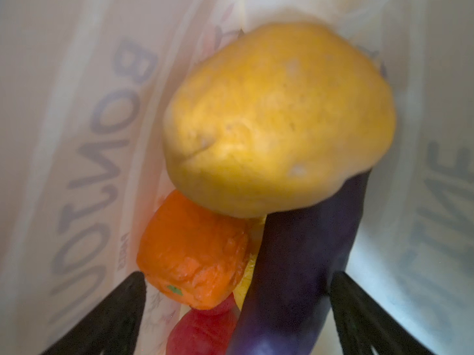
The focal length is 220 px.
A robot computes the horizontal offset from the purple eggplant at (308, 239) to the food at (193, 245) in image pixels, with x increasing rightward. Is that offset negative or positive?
negative
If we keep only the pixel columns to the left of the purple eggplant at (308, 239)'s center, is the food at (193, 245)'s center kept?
yes
